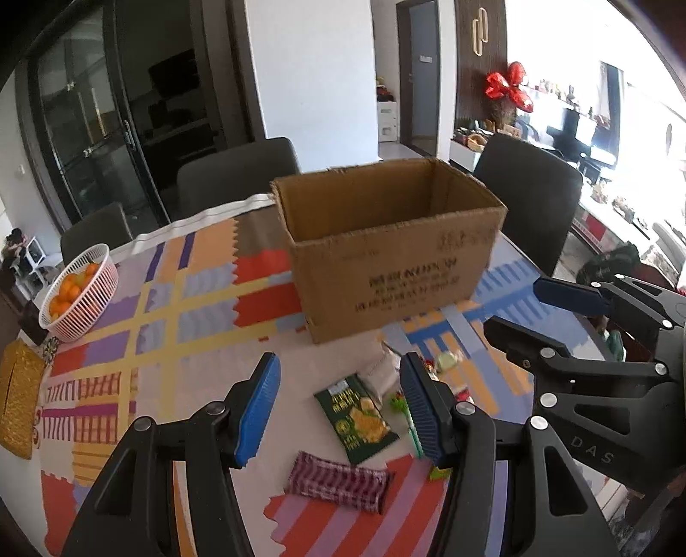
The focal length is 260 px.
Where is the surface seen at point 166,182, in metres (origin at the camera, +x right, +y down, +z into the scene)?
(-2.251, -1.419, 2.678)

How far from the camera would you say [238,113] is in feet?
3.65

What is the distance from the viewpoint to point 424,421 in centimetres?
7.9

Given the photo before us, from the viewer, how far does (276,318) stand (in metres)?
0.35

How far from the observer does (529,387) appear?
245mm

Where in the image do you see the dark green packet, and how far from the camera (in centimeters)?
[356, 418], 23.7 centimeters

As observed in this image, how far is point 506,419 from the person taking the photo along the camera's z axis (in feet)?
0.74

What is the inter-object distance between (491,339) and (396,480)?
175mm

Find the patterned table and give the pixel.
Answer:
(142,309)

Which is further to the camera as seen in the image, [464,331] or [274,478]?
[464,331]

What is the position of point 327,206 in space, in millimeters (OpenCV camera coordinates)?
(-17, -115, 342)

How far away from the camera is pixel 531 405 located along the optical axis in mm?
229

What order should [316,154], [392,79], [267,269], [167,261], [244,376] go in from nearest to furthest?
1. [244,376]
2. [267,269]
3. [167,261]
4. [316,154]
5. [392,79]

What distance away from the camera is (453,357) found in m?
0.28

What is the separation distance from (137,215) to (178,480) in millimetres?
1745

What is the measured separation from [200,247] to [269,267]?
7.68 inches

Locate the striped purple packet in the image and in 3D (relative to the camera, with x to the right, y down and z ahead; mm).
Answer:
(339, 482), at (-1, 179, 200)

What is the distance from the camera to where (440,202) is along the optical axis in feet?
1.18

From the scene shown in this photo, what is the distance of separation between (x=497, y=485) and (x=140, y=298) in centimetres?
61.4

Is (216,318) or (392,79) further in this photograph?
(392,79)
